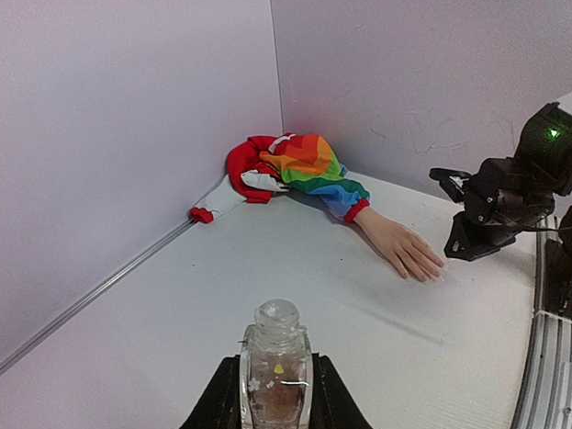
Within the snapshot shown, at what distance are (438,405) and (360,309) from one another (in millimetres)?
198

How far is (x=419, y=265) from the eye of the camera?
516 mm

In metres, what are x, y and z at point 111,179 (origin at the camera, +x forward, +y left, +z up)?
(0.530, 0.332, 0.066)

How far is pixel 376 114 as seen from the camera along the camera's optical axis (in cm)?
72.5

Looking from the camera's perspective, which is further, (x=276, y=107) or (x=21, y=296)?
(x=276, y=107)

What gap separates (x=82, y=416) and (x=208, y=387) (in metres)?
0.459

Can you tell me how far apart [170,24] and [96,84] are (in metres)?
0.197

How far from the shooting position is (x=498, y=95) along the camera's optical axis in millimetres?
521

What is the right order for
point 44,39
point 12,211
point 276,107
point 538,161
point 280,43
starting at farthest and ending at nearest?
point 276,107
point 280,43
point 12,211
point 44,39
point 538,161

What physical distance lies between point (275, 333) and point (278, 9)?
85.0cm

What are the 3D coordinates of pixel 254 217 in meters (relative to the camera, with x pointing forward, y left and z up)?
(0.691, 0.069, -0.006)

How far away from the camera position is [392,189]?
73.8 centimetres

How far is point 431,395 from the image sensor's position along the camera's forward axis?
0.341 meters

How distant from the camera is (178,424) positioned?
33.5 centimetres

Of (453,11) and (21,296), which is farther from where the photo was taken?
(453,11)

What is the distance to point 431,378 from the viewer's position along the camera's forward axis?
36.1 cm

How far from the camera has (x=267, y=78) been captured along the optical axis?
80.3cm
